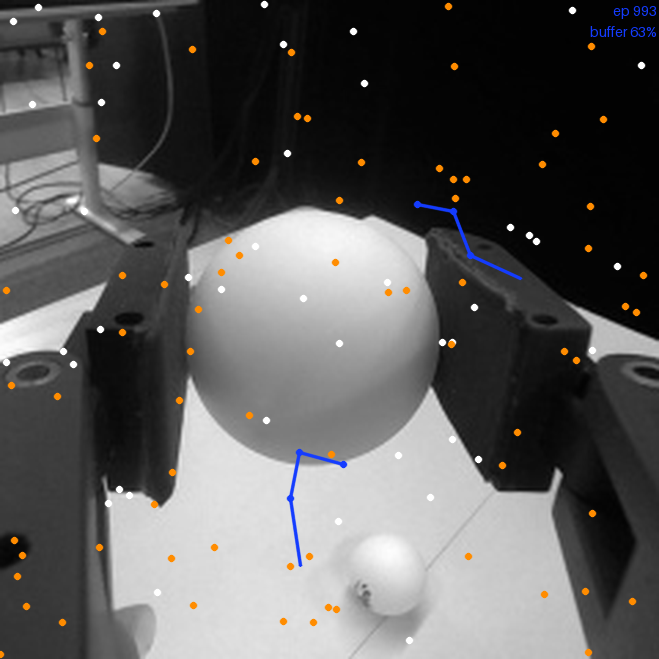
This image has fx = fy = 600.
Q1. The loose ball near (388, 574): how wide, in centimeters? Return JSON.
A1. {"value_cm": 4.0}

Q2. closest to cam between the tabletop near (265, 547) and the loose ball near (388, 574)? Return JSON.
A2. {"value": "loose ball"}

